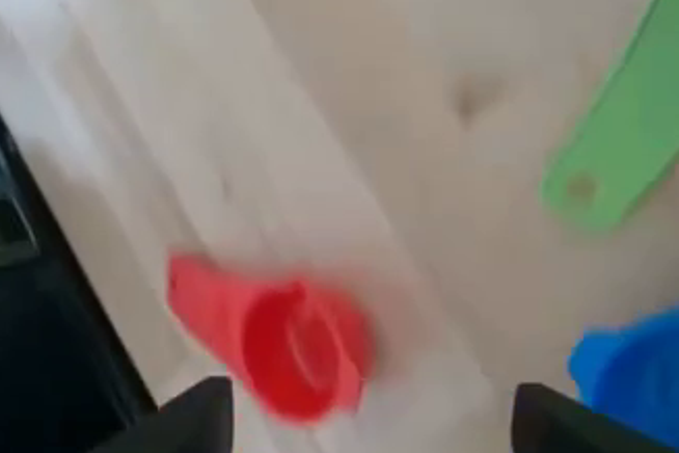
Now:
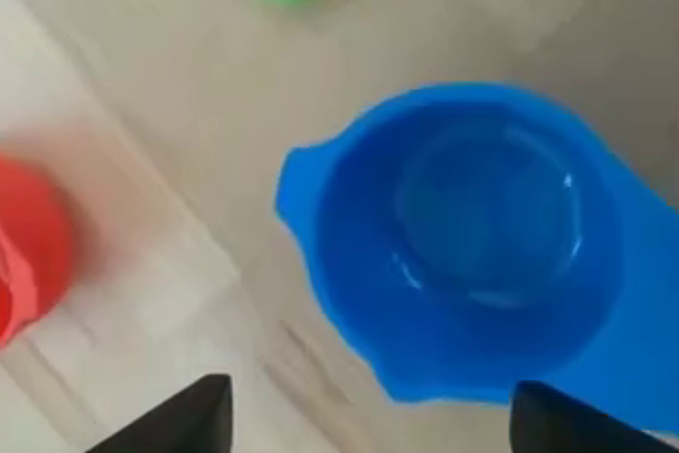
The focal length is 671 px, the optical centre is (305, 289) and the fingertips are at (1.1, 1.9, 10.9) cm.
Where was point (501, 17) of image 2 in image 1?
out of view
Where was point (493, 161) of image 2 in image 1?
out of view
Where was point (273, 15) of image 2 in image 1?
[566, 233]
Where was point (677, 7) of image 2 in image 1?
out of view
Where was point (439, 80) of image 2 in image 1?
out of view
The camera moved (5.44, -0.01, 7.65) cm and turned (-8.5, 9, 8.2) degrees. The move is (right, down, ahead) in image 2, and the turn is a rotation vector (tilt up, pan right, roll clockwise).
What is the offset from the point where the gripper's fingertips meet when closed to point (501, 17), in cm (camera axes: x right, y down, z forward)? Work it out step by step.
In image 1: out of view, so can't triangulate
Depth by eye ≈ 14.1 cm
Right of the camera = (x - centre x) × depth / focal length = (501 - 305) × 14.1 / 671 = 4.1 cm
Down from the camera = (y - centre y) × depth / focal length = (17 - 289) × 14.1 / 671 = -5.7 cm
Offset = (right, down, depth) - fingertips = (4.1, -5.7, 14.1) - (1.1, 1.9, 10.9) = (3.0, -7.6, 3.2) cm
If I closed now, would that point be between the fingertips? no
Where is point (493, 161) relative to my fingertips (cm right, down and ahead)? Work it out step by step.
In image 1: out of view, so can't triangulate
Depth by eye ≈ 15.2 cm
Right of the camera = (x - centre x) × depth / focal length = (493 - 305) × 15.2 / 671 = 4.3 cm
Down from the camera = (y - centre y) × depth / focal length = (161 - 289) × 15.2 / 671 = -2.9 cm
Offset = (right, down, depth) - fingertips = (4.3, -2.9, 15.2) - (1.1, 1.9, 10.9) = (3.2, -4.8, 4.3) cm
If I closed now, would that point be between the fingertips? no
